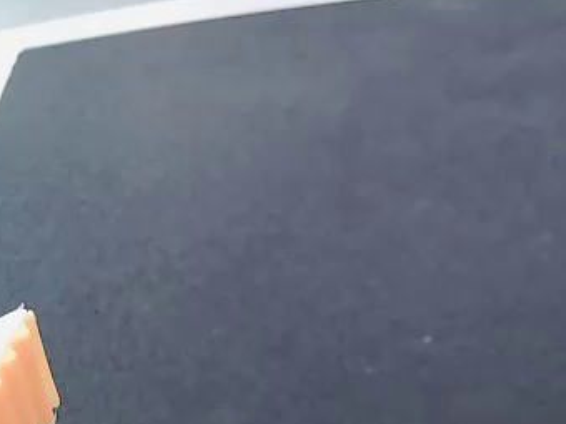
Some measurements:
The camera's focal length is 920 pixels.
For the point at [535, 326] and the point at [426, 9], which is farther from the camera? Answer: the point at [426, 9]
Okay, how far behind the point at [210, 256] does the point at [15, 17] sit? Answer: roughly 3.216 meters
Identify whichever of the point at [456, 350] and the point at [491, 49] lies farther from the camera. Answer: the point at [491, 49]
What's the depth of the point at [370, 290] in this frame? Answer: roughly 0.486 meters
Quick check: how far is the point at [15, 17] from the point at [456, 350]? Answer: roughly 3.663 meters
